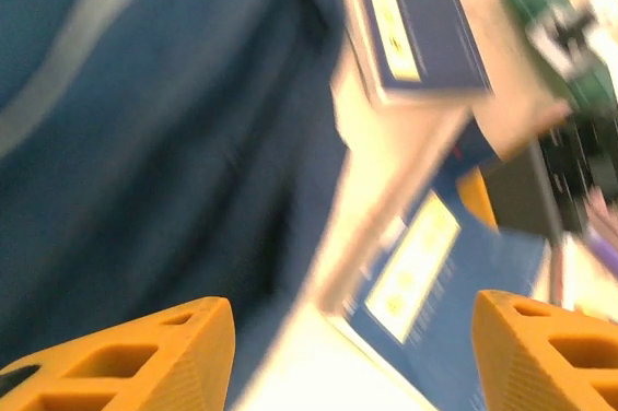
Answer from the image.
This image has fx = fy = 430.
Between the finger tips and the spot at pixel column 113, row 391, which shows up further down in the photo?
the spot at pixel column 113, row 391
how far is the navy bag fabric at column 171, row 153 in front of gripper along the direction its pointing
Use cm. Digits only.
8
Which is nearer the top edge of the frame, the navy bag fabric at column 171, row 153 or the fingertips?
the navy bag fabric at column 171, row 153
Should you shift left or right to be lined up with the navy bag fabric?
left
